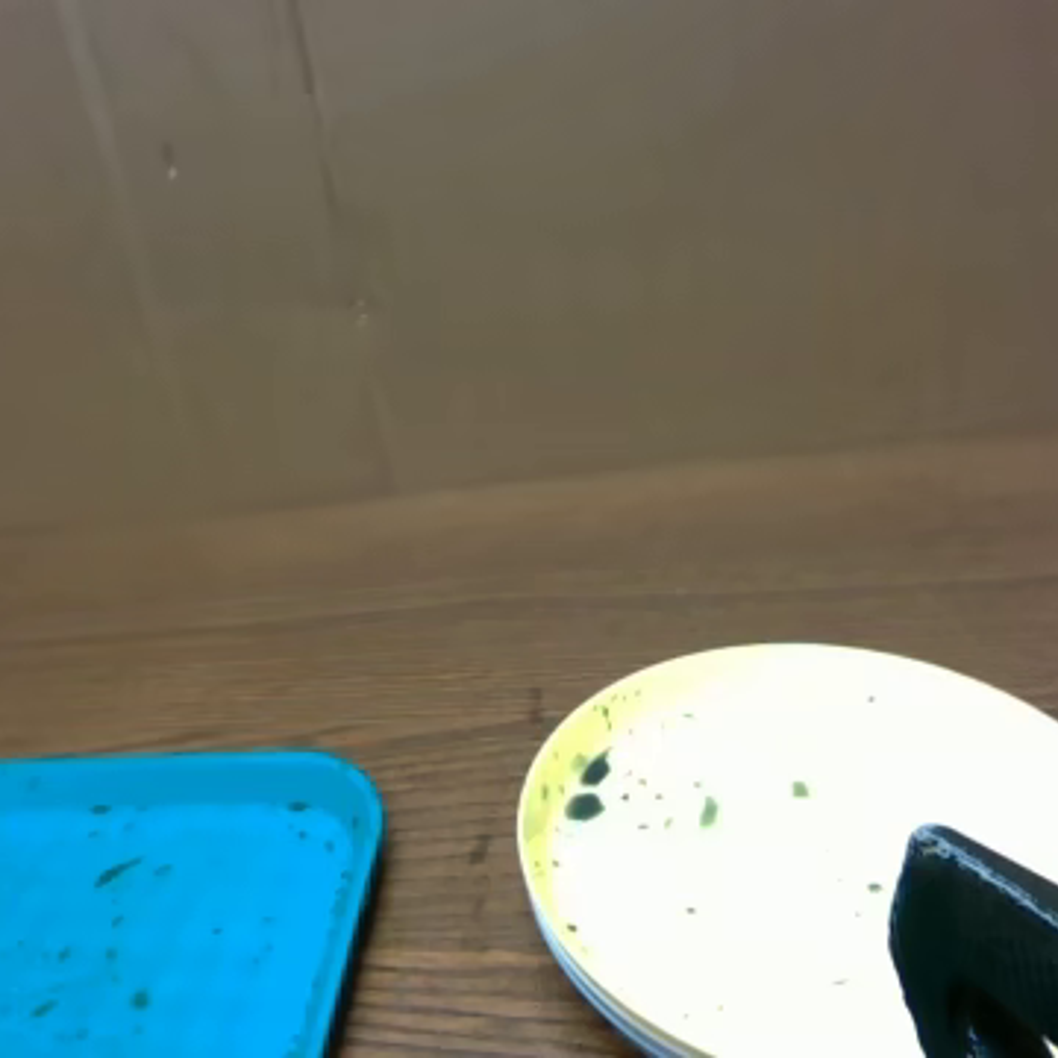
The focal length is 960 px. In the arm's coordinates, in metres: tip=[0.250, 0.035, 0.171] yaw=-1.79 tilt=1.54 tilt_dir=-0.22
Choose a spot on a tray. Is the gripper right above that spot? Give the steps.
Tray: pixel (177, 868)
Spot straight below the gripper: below the picture
Offset right in the picture ~ -0.132 m
Offset up in the picture ~ 0.195 m
Picture right, in the arm's axes = (cos(yaw), sin(yaw)) = (cos(-1.79), sin(-1.79)) = (-0.217, -0.976)
Picture up, in the arm's axes = (-sin(yaw), cos(yaw)) = (0.976, -0.217)
Move = offset right * picture right + offset up * picture up = -0.132 * (-0.217, -0.976) + 0.195 * (0.976, -0.217) = (0.219, 0.087) m
Goal = tip + move = (0.250, 0.035) + (0.219, 0.087) = (0.469, 0.122) m
Distance to move = sqrt(0.219**2 + 0.087**2) = 0.236 m
Lined up (within 0.02 m)? 0.236 >= 0.02, so no
